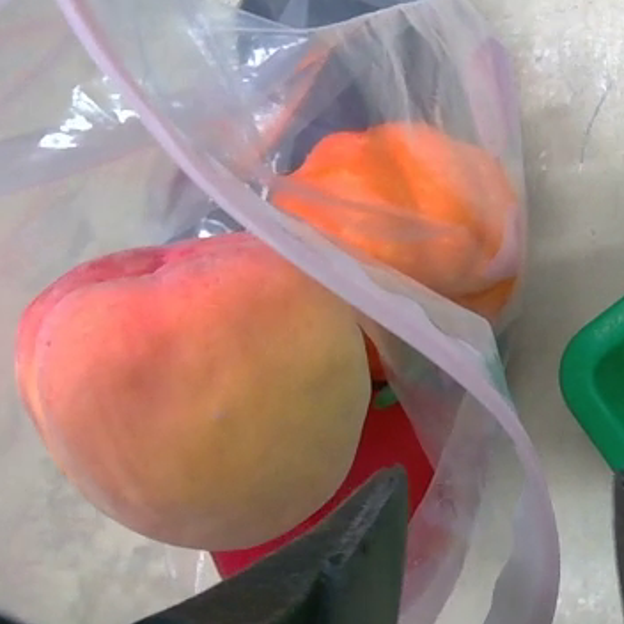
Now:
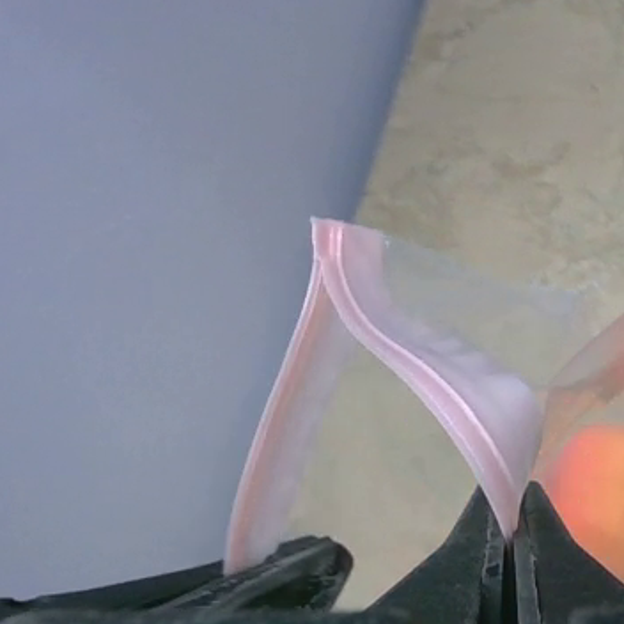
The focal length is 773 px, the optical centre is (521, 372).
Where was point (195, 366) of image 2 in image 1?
out of view
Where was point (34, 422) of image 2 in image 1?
out of view
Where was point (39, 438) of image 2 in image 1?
out of view
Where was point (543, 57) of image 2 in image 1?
out of view
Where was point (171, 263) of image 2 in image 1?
out of view
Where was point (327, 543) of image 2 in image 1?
moved
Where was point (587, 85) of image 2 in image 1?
out of view
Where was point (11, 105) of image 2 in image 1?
out of view
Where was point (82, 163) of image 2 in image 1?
out of view
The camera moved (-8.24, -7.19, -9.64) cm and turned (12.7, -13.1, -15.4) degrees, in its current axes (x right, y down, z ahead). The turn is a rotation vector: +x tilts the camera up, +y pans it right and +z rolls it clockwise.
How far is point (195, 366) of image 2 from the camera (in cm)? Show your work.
In image 1: out of view, so can't triangulate
Estimated depth ~ 61.1 cm
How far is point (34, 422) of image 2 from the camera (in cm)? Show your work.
In image 1: out of view, so can't triangulate
Estimated depth ~ 52.2 cm
